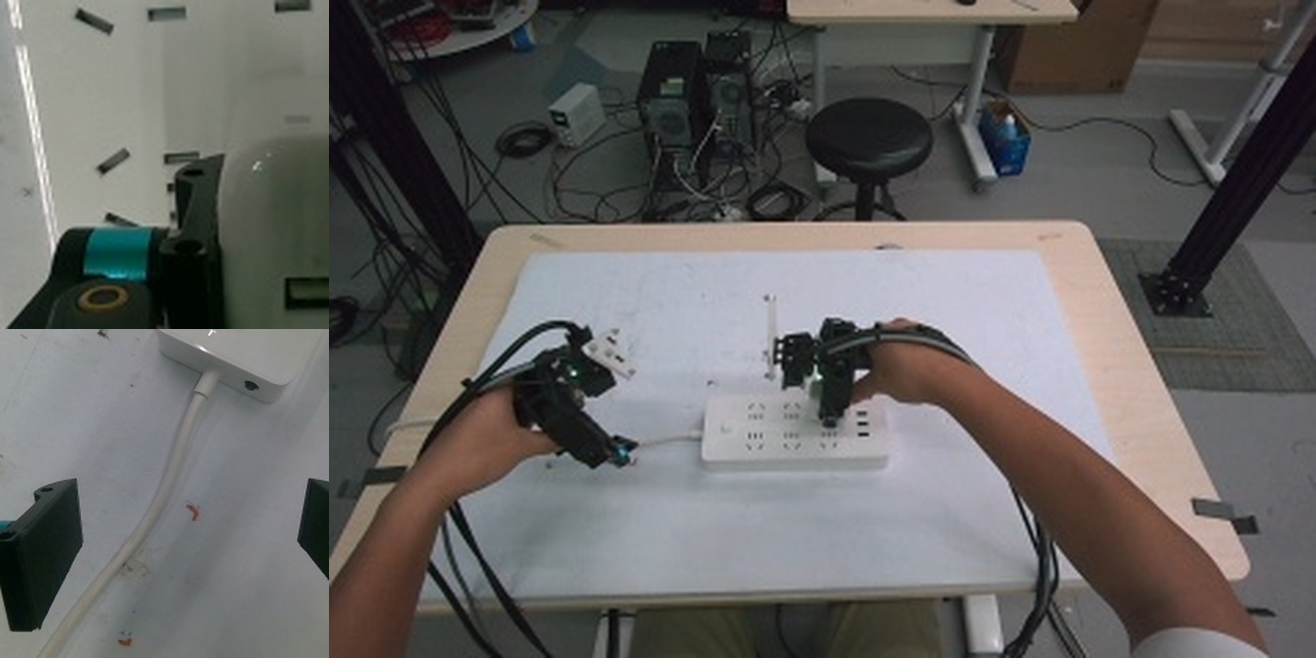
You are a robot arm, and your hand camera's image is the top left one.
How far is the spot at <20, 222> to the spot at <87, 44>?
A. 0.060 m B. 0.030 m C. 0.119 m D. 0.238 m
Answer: A.
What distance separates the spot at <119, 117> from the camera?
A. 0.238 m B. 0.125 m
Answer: B.
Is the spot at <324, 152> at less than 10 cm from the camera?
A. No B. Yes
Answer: B.
